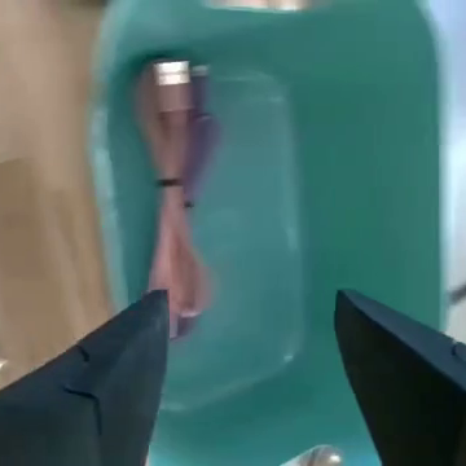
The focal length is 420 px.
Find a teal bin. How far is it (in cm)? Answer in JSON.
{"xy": [316, 215], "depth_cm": 32.4}
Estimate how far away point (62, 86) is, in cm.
24.8
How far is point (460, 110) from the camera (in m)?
1.762
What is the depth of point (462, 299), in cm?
198.1
